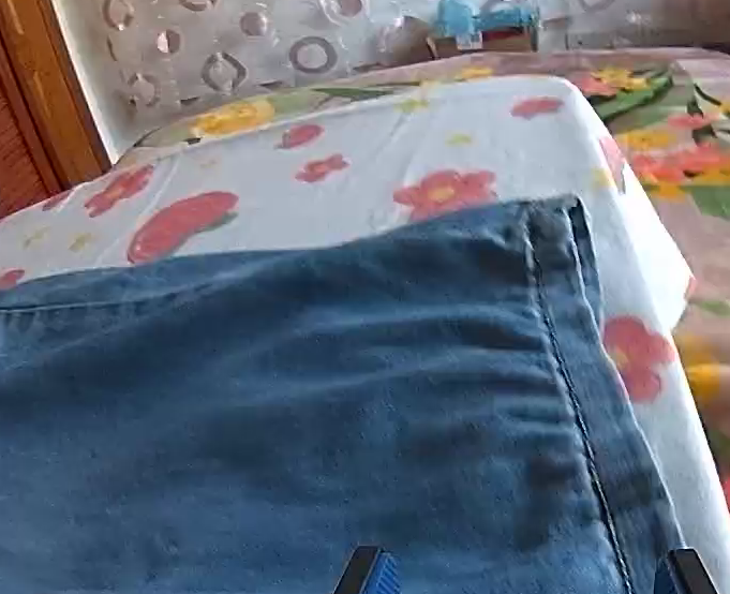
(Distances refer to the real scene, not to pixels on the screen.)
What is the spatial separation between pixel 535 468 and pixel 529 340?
0.045 meters

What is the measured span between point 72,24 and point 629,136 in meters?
1.955

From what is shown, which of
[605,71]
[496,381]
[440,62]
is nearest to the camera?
[496,381]

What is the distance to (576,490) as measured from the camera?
5.41 inches

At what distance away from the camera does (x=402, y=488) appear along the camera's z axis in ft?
0.506

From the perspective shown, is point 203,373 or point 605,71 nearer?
point 203,373

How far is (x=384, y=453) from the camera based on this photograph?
16.4 centimetres

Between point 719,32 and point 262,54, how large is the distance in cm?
137.9

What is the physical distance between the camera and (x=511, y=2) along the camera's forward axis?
1.804 m

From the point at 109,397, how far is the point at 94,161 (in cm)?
224.6

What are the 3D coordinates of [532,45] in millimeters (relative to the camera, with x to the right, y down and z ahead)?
(411, -687, 1680)

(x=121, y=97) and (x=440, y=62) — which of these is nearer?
(x=440, y=62)

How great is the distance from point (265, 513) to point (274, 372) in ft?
0.163

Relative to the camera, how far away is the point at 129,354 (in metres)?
0.228

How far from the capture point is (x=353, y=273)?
22.3cm

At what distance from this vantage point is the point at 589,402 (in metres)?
0.158

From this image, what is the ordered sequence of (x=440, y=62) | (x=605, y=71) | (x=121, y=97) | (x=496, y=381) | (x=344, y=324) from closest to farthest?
(x=496, y=381) < (x=344, y=324) < (x=605, y=71) < (x=440, y=62) < (x=121, y=97)

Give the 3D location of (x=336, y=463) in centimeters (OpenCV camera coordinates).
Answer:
(-0.8, 4.1, 16.6)

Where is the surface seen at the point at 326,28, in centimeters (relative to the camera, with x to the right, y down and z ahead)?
(-15.2, -82.3, 195.6)

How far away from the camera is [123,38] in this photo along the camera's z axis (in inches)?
80.94

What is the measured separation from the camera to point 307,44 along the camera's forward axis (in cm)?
199.3
